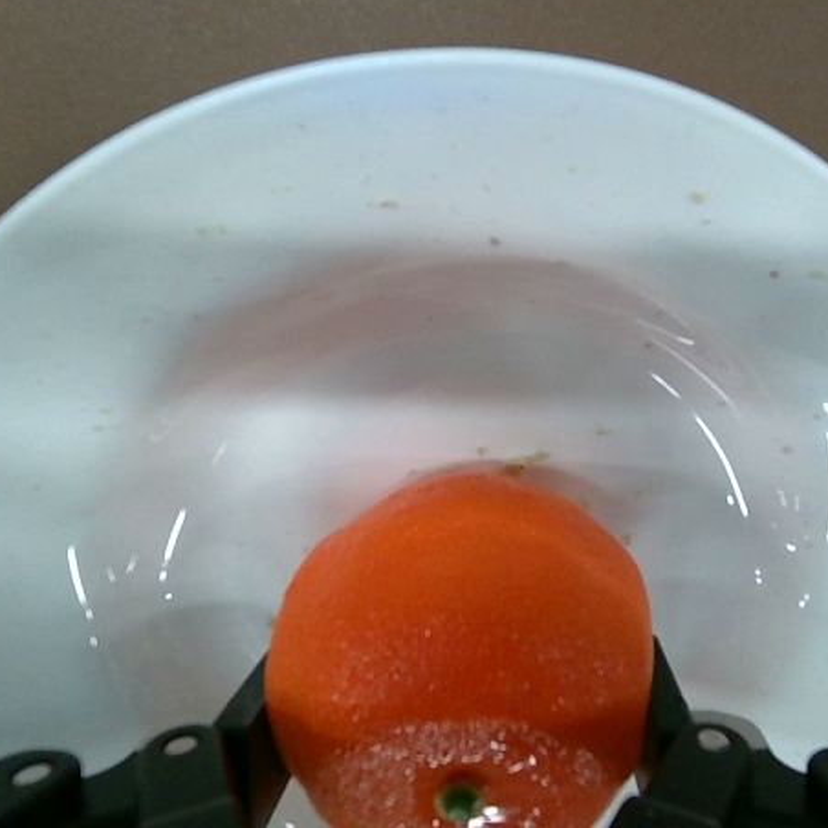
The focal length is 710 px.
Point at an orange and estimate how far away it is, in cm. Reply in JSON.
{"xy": [460, 654], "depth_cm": 11.1}
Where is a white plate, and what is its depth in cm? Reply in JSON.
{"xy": [797, 317], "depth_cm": 13.3}
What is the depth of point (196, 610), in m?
0.17
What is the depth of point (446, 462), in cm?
15.7
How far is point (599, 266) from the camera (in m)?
0.14
